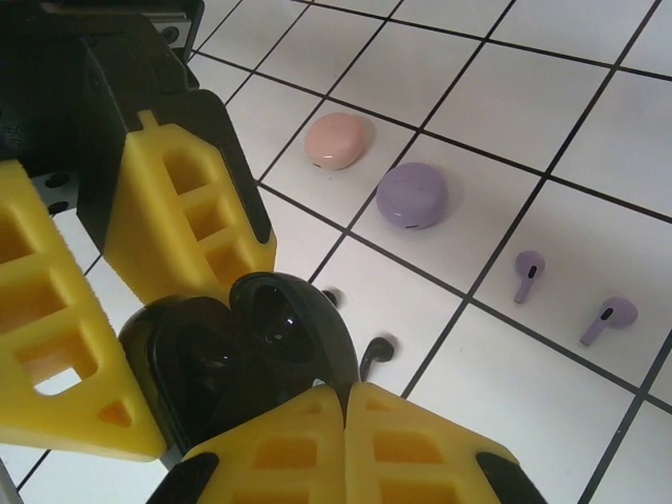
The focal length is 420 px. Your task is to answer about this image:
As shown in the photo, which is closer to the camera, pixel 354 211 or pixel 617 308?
pixel 617 308

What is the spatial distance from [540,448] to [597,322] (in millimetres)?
74

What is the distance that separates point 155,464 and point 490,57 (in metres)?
0.394

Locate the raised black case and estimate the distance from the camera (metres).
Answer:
[247, 352], 0.090 metres

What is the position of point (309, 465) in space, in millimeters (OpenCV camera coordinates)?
(-5, 37, 72)

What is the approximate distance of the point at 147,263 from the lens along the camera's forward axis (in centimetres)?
10.0

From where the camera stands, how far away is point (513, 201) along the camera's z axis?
0.276 meters

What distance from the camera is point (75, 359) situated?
0.255 feet

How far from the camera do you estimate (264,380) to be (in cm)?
9.1

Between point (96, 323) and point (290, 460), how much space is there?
44 mm

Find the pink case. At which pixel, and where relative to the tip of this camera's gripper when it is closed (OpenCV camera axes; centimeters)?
[336,140], offset (-0.1, -12.5, 23.2)

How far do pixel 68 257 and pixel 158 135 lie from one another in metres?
0.032

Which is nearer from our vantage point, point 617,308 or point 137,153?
point 137,153

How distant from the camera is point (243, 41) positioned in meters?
0.448

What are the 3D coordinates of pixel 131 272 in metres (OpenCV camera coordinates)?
(-0.054, 0.004, 0.109)

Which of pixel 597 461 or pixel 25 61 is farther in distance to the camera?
pixel 597 461

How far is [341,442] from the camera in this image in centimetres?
6.6

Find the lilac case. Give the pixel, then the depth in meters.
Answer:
(412,194), 0.279 meters

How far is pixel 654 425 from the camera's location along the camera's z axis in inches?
8.07

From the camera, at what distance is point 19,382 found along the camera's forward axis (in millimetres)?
68
